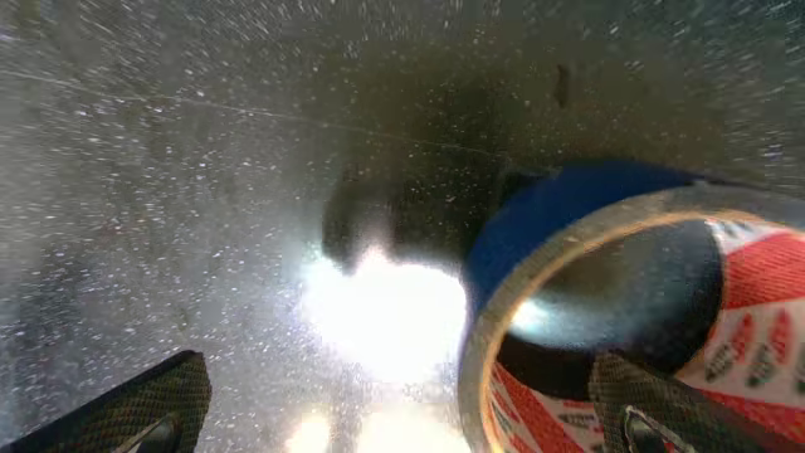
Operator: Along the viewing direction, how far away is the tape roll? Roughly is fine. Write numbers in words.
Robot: three inches
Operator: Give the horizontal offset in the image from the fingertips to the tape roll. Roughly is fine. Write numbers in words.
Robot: right: one inch
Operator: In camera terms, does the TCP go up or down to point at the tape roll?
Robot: up
